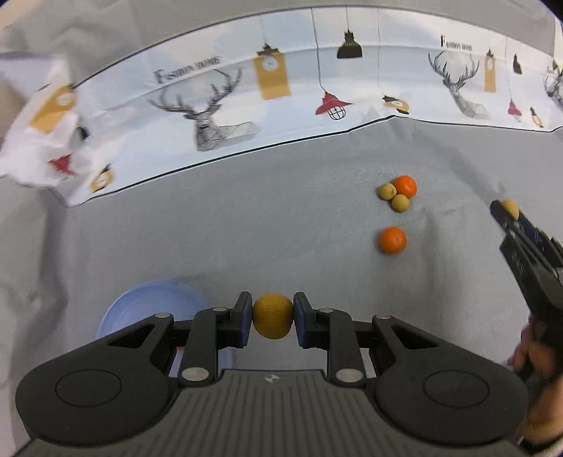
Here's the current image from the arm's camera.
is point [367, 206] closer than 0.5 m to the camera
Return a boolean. true
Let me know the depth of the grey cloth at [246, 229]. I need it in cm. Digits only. 36.6
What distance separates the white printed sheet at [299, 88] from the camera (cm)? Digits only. 46.6
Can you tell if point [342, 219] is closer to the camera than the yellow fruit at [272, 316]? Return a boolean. false
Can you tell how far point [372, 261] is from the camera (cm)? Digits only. 33.0
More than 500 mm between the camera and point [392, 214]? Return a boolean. false
